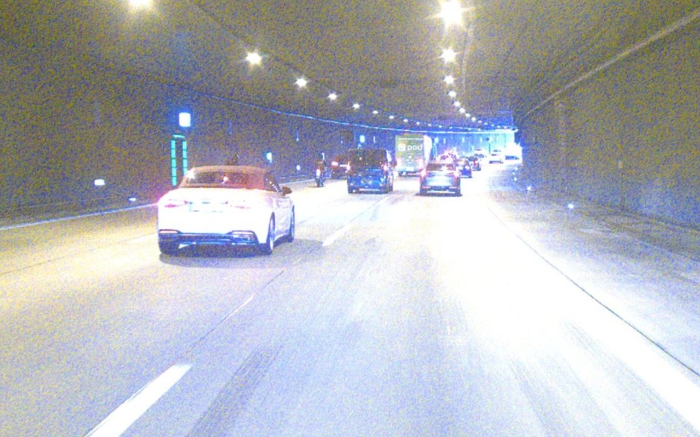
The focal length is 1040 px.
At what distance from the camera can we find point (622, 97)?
2798cm

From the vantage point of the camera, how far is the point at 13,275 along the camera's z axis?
46.1 ft

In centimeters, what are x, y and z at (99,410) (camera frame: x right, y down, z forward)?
(-153, 112, 659)

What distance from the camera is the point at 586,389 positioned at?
7200 mm

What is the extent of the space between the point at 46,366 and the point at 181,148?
37.6 m

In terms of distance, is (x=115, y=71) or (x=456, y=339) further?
(x=115, y=71)

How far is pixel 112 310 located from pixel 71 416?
4613mm

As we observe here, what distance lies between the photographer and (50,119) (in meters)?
30.3

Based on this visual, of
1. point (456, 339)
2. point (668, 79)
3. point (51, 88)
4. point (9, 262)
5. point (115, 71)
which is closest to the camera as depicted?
point (456, 339)

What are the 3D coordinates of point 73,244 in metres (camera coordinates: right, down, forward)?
(-4.82, 0.42, 18.76)

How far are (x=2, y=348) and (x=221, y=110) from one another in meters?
44.1

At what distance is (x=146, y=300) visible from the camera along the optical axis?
11629mm

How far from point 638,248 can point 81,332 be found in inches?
494

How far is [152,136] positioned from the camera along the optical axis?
4050 centimetres

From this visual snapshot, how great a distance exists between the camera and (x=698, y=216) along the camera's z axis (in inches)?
805

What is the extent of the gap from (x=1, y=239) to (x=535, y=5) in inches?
544

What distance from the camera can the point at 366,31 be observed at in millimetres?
29716

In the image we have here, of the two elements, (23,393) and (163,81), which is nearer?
(23,393)

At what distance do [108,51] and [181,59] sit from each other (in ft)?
13.4

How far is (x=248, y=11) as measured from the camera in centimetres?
2661

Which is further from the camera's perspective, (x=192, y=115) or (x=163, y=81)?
(x=192, y=115)

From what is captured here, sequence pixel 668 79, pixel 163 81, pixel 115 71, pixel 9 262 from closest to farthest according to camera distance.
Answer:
pixel 9 262 → pixel 668 79 → pixel 115 71 → pixel 163 81

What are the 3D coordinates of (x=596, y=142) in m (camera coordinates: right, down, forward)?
(7.96, -2.35, 33.17)
